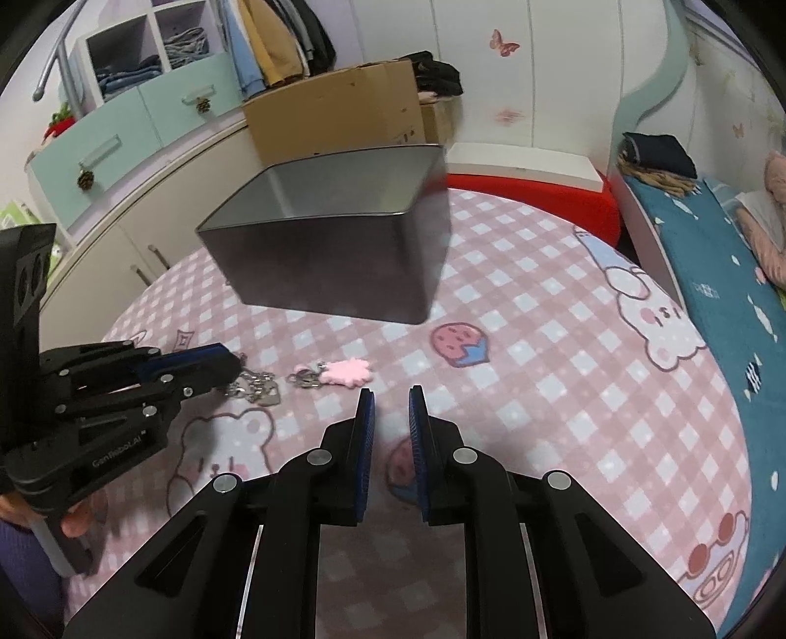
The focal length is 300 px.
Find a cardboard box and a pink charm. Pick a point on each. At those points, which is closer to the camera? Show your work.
Cardboard box: pixel (361, 107), depth ≈ 60.1 cm
Pink charm: pixel (350, 373), depth ≈ 15.5 cm
Compare the depths: 15.5 < 60.1
Answer: pink charm
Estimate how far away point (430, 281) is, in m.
0.161
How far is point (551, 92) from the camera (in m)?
0.860
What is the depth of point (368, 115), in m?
0.619
